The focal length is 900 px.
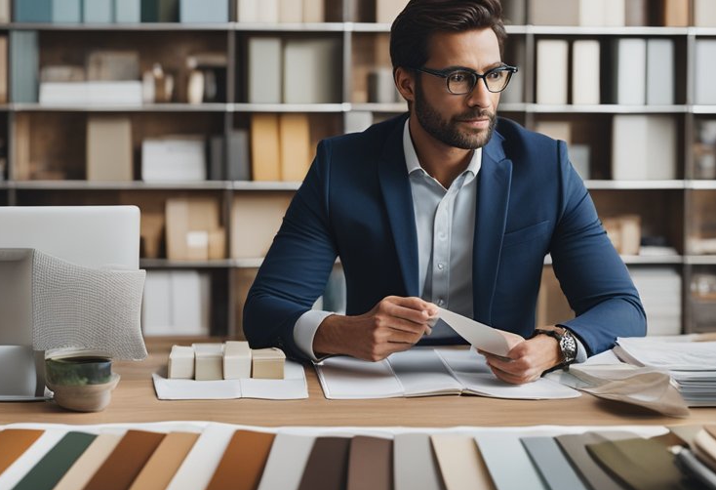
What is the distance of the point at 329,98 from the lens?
4.07 metres

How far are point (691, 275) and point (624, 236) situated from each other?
394 mm

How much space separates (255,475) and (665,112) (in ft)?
12.1

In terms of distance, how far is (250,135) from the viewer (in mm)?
4092

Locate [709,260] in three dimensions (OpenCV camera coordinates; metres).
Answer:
(1.58, 0.07, 4.19)

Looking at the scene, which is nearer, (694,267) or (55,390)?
(55,390)

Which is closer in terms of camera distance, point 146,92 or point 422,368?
point 422,368

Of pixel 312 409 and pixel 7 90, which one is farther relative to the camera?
pixel 7 90

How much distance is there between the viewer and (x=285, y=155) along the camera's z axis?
4.07m

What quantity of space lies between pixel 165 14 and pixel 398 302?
280cm

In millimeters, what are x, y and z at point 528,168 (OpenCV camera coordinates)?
(373, -169, 2010)

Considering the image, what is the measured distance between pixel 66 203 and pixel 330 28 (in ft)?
4.86

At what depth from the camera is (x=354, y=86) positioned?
13.8 ft

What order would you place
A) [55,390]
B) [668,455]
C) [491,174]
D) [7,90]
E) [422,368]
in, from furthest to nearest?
1. [7,90]
2. [491,174]
3. [422,368]
4. [55,390]
5. [668,455]

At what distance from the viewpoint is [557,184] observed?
200cm

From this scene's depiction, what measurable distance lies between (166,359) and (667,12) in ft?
10.8

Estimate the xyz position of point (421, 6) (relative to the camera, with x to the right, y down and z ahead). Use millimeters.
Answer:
(138, -519, 1963)

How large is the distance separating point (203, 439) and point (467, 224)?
1109 mm

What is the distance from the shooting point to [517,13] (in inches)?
159

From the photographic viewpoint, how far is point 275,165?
406 cm

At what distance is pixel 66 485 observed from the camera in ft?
2.97

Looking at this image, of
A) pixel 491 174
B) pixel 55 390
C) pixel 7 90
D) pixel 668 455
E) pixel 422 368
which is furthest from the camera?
pixel 7 90

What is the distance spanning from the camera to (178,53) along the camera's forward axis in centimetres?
415
